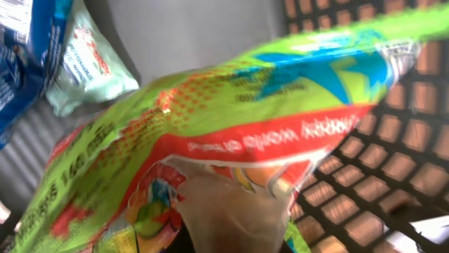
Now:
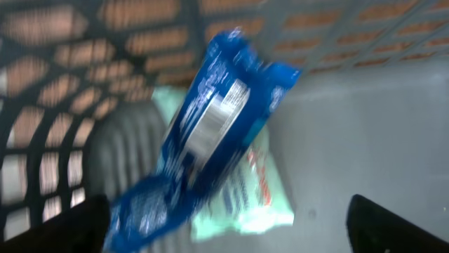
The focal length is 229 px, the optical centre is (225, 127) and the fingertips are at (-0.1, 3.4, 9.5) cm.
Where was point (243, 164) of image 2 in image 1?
[74, 42]
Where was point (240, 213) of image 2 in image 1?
[87, 85]
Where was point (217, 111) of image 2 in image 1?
out of view
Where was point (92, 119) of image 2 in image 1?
out of view
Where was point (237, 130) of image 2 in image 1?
[42, 2]
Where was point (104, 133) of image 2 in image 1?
out of view
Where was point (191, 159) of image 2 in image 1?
[11, 37]
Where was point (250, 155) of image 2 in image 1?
[77, 33]
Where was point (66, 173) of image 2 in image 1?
out of view
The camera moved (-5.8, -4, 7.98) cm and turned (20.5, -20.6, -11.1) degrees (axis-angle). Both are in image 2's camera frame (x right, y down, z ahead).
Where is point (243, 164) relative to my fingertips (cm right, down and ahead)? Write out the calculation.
Same point in image 1: (74, 42)
Lens distortion: small
Corrected for the turn = (74, 42) rotated by (-20.5, 20.6, 11.1) degrees = (187, 118)
Shift in x = 187 - 243 = -56 px
Pixels from centre = 187 - 225 = -38 px
Depth = (focal length * move right - pixels from centre * move ahead) / shift = (229 * (-5.8) - (-38) * 7.98) / (-56) = (-1328.2 - (-303.24)) / (-56) = -1024.96 / (-56) = 18.3 cm
Right of the camera = (x - centre x) * depth / focal length = (243 - 225) * 18.3 / 229 = 1.4 cm
Down from the camera = (y - centre y) * depth / focal length = (164 - 127) * 18.3 / 229 = 3.0 cm
Offset = (right, down, depth) - fingertips = (1.4, 3.0, 18.3) - (-0.1, 3.4, 9.5) = (1.5, -0.4, 8.8) cm
Between the fingers? no
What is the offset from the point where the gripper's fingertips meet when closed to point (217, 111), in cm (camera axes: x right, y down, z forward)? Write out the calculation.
Same point in image 1: out of view, so can't triangulate
Depth ≈ 12.9 cm
Right of the camera = (x - centre x) * depth / focal length = (217 - 225) * 12.9 / 229 = -0.5 cm
Down from the camera = (y - centre y) * depth / focal length = (111 - 127) * 12.9 / 229 = -0.9 cm
Offset = (right, down, depth) - fingertips = (-0.5, -0.9, 12.9) - (-0.1, 3.4, 9.5) = (-0.4, -4.3, 3.4) cm
Between the fingers? no
